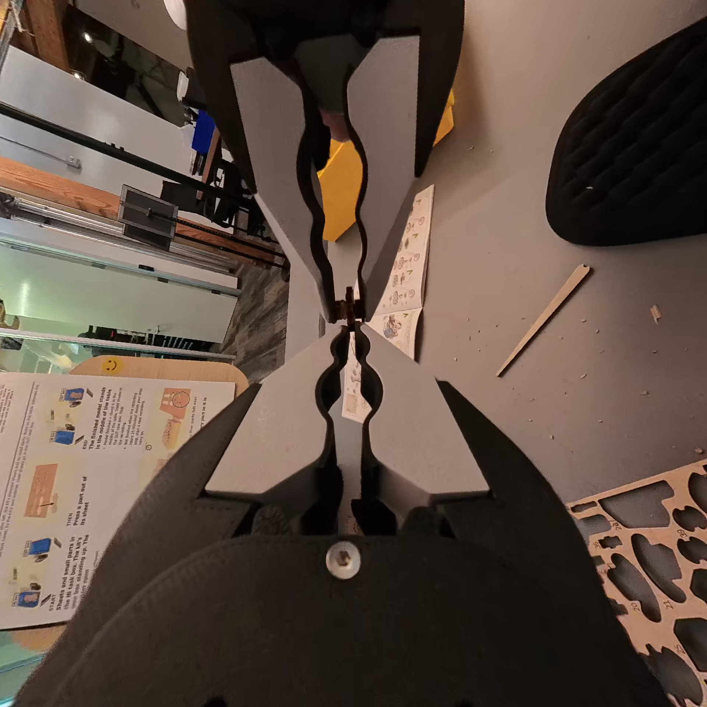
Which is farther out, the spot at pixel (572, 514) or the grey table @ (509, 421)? the grey table @ (509, 421)
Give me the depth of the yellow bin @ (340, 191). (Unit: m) about 0.426 metres
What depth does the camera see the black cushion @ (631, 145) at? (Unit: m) about 0.193 metres
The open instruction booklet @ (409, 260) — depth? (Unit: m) about 0.374 metres
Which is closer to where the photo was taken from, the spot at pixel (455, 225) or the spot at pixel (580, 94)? the spot at pixel (580, 94)
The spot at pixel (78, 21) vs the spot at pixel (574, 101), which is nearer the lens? the spot at pixel (574, 101)
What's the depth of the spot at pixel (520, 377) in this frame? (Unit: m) about 0.247 metres
